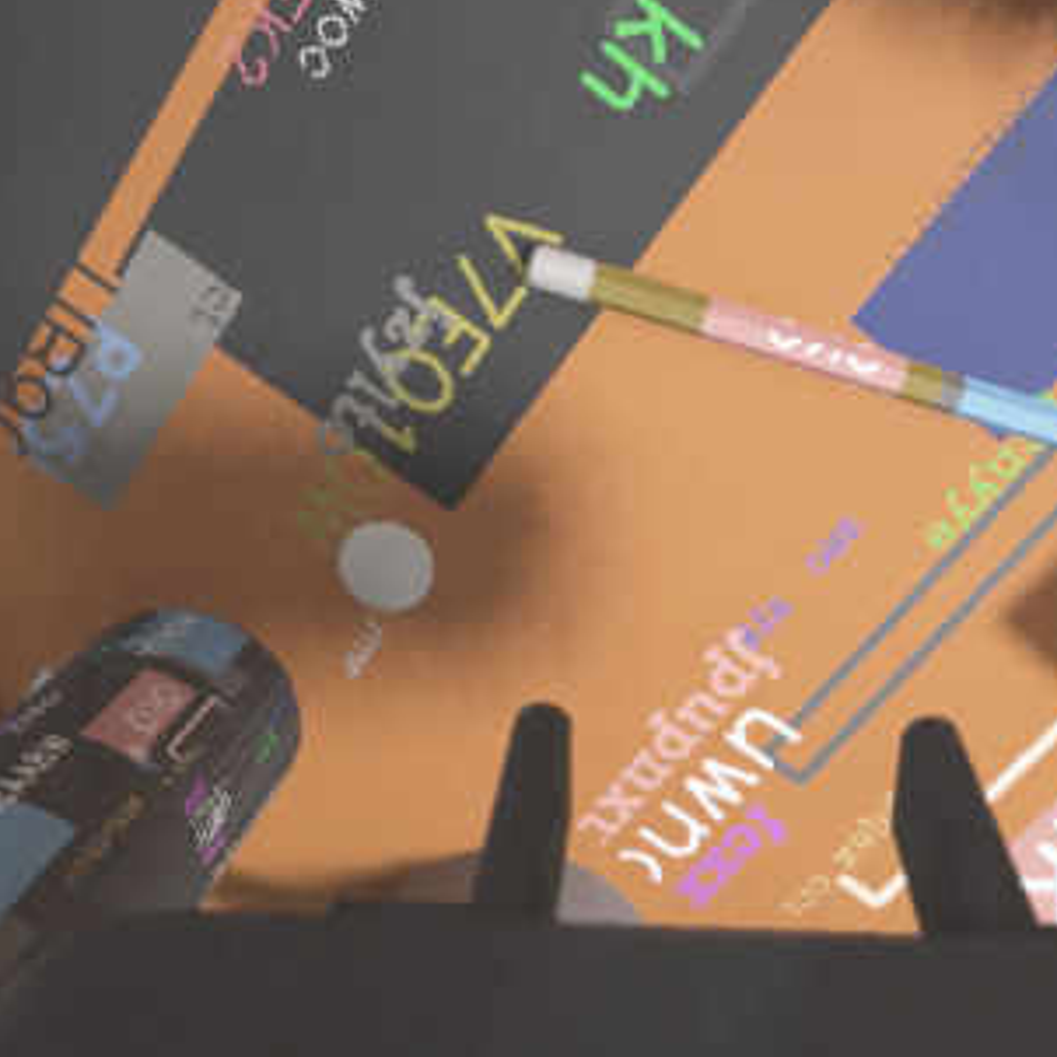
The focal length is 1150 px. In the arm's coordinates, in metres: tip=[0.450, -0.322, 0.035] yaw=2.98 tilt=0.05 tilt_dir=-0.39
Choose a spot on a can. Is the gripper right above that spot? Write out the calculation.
Can: pixel (12, 873)
Spot straight below the gripper: (736, 490)
Gap right in the picture ~ -0.109 m
Gap up in the picture ~ -0.037 m
Picture right, in the arm's axes = (cos(yaw), sin(yaw)) = (cos(2.98), sin(2.98)) = (-0.987, 0.161)
Picture up, in the arm's axes = (-sin(yaw), cos(yaw)) = (-0.161, -0.987)
Move = gap right * picture right + gap up * picture up = -0.109 * (-0.987, 0.161) + (-0.037) * (-0.161, -0.987) = (0.114, 0.019) m
Goal = tip + move = (0.450, -0.322) + (0.114, 0.019) = (0.564, -0.303) m
Distance to move = sqrt(0.114**2 + 0.019**2) = 0.116 m
Lined up (within 0.02 m)? 0.116 >= 0.02, so no
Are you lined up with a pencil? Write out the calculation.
Pencil: pixel (824, 355)
Spot straight below the gripper: (736, 490)
Gap right in the picture ~ 0.016 m
Gap up in the picture ~ 0.031 m
Picture right, in the arm's axes = (cos(yaw), sin(yaw)) = (cos(2.98), sin(2.98)) = (-0.987, 0.161)
Picture up, in the arm's axes = (-sin(yaw), cos(yaw)) = (-0.161, -0.987)
Move = gap right * picture right + gap up * picture up = 0.016 * (-0.987, 0.161) + 0.031 * (-0.161, -0.987) = (-0.021, -0.028) m
Goal = tip + move = (0.450, -0.322) + (-0.021, -0.028) = (0.429, -0.350) m
Distance to move = sqrt((-0.021)**2 + (-0.028)**2) = 0.035 m
Lined up (within 0.02 m)? 0.035 >= 0.02, so no
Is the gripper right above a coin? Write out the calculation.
Coin: pixel (386, 565)
Spot straight below the gripper: (736, 490)
Gap right in the picture ~ -0.076 m
Gap up in the picture ~ -0.021 m
Picture right, in the arm's axes = (cos(yaw), sin(yaw)) = (cos(2.98), sin(2.98)) = (-0.987, 0.161)
Picture up, in the arm's axes = (-sin(yaw), cos(yaw)) = (-0.161, -0.987)
Move = gap right * picture right + gap up * picture up = -0.076 * (-0.987, 0.161) + (-0.021) * (-0.161, -0.987) = (0.078, 0.008) m
Goal = tip + move = (0.450, -0.322) + (0.078, 0.008) = (0.528, -0.314) m
Distance to move = sqrt(0.078**2 + 0.008**2) = 0.078 m
Lined up (within 0.02 m)? 0.078 >= 0.02, so no
